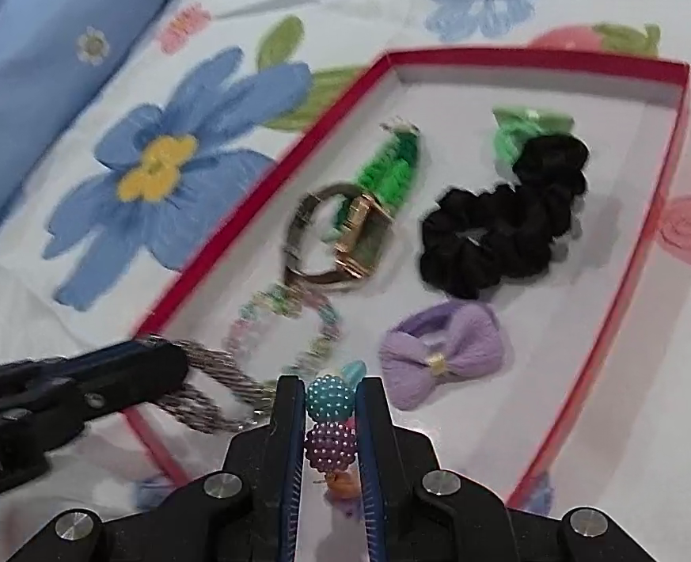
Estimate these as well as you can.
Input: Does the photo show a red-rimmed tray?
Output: yes
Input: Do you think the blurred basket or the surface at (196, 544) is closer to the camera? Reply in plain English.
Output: I don't see any blurred basket in this image.
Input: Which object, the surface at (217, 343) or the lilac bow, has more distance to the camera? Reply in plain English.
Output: I think the surface at (217, 343).
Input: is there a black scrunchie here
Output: yes
